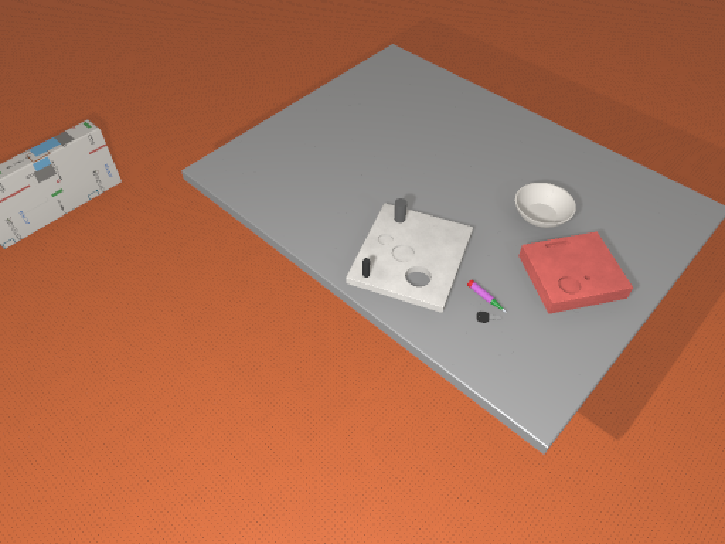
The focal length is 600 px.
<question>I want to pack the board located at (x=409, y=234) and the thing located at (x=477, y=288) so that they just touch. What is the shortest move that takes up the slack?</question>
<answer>2.6 centimetres</answer>
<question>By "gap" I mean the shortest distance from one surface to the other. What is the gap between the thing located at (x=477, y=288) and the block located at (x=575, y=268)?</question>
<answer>7.8 centimetres</answer>
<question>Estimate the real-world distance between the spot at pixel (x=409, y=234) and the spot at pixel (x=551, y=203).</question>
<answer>32.5 centimetres</answer>
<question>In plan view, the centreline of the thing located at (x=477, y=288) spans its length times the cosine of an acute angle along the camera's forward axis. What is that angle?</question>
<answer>41 deg</answer>
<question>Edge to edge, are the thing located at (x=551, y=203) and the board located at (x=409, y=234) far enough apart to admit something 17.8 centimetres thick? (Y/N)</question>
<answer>N</answer>
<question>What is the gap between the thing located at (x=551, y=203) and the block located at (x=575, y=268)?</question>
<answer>3.3 centimetres</answer>
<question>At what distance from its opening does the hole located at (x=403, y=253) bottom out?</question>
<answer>0.6 centimetres</answer>
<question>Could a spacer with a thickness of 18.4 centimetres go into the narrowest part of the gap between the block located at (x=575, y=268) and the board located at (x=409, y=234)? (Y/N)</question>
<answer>N</answer>
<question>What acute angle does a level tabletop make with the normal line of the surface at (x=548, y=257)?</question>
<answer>90 deg</answer>
